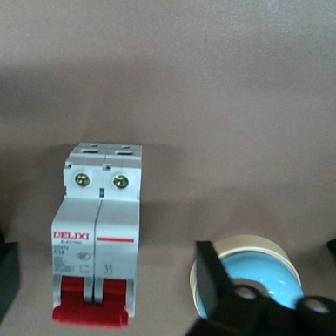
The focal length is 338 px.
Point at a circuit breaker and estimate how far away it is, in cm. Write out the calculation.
Position in the image: (99, 231)
Opposite edges: (51, 233), (139, 236)
Apparent size = sqrt((139 - 51)^2 + (236 - 233)^2) = 88 px
True size ≈ 3.6 cm
Depth = focal length * true size / apparent size = 338 * 3.6 / 88 = 13.8 cm
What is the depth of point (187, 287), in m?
0.212
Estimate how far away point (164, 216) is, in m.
0.201
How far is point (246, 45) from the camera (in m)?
0.174
